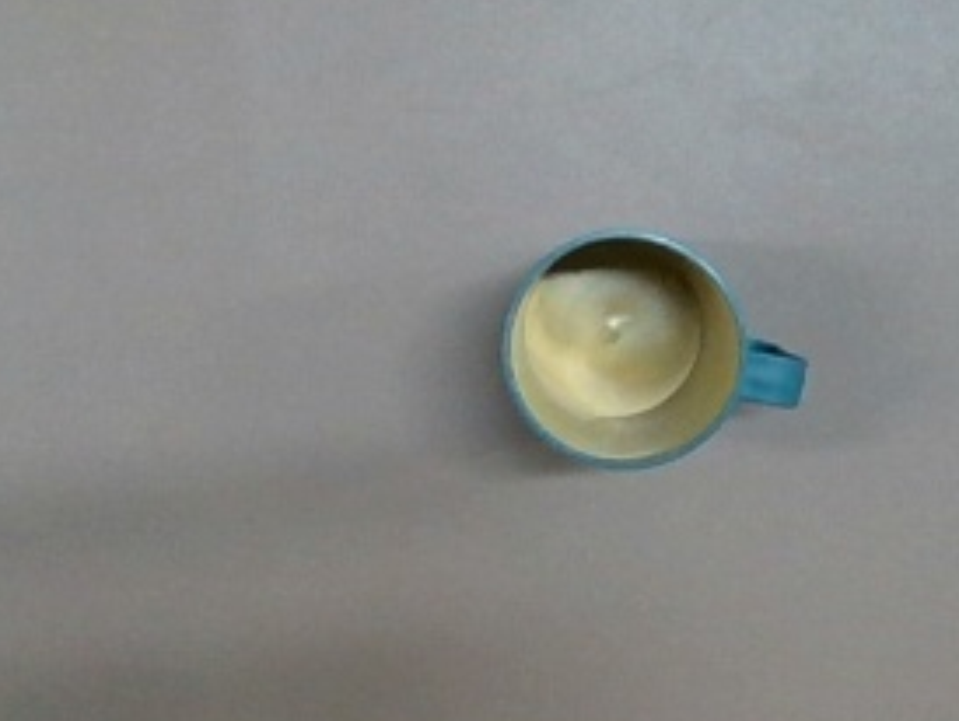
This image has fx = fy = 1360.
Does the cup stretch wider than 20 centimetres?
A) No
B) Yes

A

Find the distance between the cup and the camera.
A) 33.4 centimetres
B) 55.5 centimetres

B

